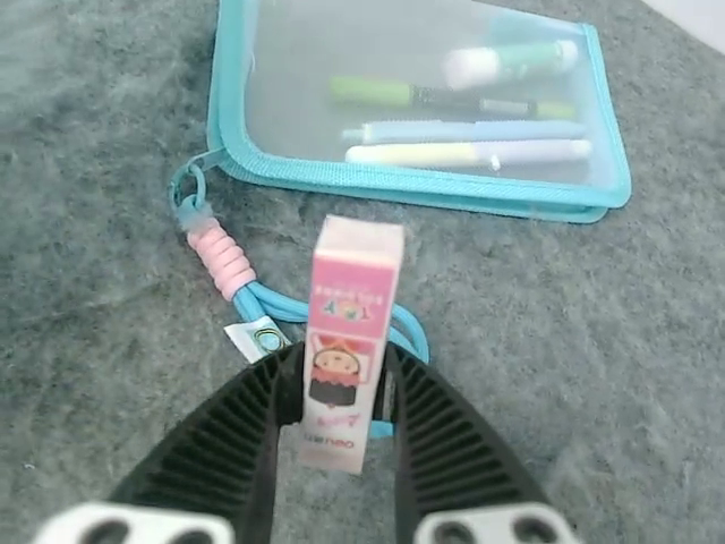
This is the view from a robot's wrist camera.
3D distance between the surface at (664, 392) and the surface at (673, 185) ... 13.2 cm
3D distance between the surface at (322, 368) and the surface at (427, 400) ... 2.4 cm
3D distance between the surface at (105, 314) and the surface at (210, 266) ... 4.0 cm
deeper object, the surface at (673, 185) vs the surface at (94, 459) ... the surface at (673, 185)
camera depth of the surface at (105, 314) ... 18.7 cm
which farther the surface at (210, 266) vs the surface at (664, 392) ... the surface at (664, 392)
